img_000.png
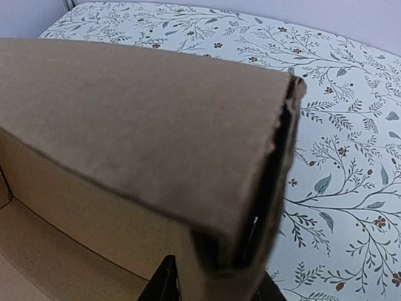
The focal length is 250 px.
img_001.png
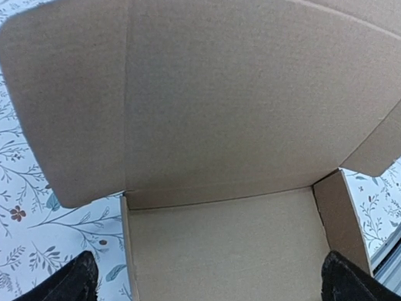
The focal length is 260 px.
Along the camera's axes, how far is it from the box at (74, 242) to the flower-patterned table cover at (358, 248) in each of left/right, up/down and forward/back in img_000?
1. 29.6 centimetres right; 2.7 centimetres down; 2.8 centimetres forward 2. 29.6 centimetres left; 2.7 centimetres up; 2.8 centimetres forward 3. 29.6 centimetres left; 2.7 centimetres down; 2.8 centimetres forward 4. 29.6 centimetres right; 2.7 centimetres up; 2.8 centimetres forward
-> 1. 29.6 centimetres right; 2.7 centimetres down; 2.8 centimetres forward
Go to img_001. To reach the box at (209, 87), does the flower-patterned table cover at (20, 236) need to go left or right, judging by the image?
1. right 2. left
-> 1. right
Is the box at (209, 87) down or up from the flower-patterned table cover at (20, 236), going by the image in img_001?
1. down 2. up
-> 2. up
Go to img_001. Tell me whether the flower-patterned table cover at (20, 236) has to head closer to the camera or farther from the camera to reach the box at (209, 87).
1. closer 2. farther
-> 1. closer
